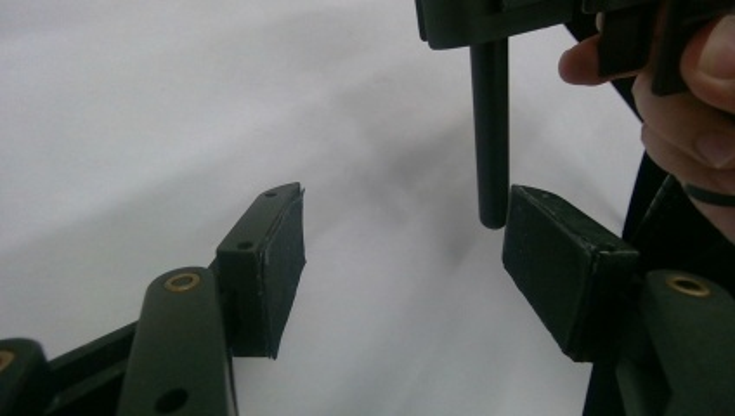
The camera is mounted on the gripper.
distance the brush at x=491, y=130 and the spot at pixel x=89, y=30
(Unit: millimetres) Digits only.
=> 150
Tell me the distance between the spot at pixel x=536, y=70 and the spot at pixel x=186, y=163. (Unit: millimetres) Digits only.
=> 297
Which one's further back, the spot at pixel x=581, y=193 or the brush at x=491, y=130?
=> spot at pixel x=581, y=193
